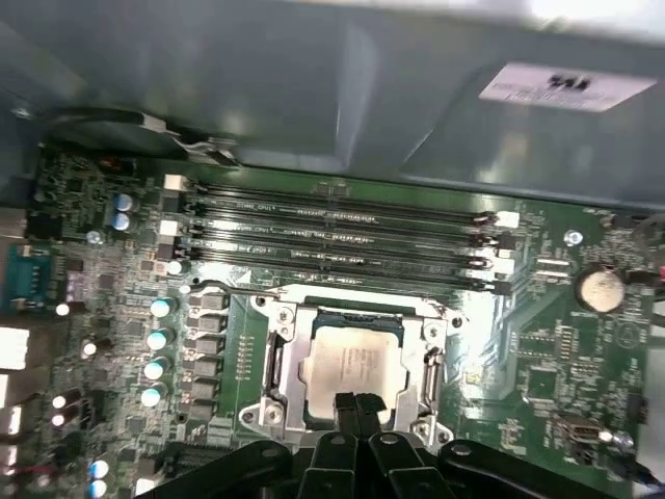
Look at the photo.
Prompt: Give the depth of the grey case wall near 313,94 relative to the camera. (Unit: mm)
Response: It's about 112 mm away.

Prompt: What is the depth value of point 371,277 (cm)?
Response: It's about 19.6 cm away.

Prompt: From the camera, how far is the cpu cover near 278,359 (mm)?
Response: It's roughly 192 mm from the lens.

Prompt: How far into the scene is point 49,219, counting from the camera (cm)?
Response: I'd say 18.8 cm.

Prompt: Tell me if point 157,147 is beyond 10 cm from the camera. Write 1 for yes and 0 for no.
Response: 1

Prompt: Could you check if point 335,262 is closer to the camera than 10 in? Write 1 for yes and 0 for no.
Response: 1

